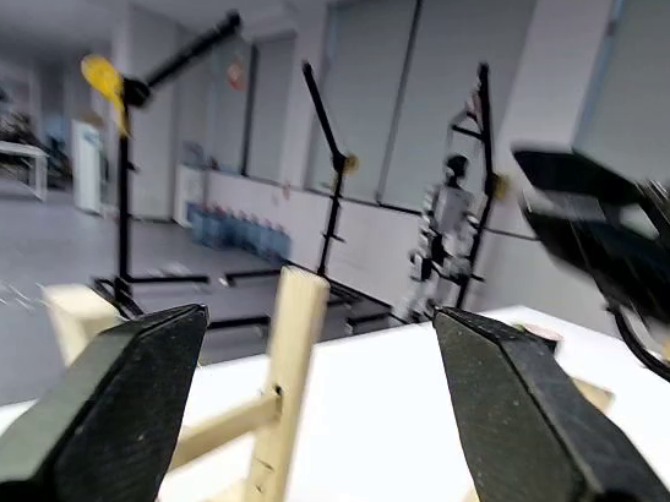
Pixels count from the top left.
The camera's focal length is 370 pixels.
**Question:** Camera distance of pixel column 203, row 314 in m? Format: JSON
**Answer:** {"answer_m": 0.096}

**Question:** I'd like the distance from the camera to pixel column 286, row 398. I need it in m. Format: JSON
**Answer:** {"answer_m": 0.279}

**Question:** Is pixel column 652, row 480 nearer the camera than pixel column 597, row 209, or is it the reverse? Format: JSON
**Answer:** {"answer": "pixel column 652, row 480"}

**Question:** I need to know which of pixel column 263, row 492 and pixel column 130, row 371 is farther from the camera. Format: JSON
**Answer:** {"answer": "pixel column 263, row 492"}

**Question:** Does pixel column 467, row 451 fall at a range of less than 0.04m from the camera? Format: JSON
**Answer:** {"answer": false}

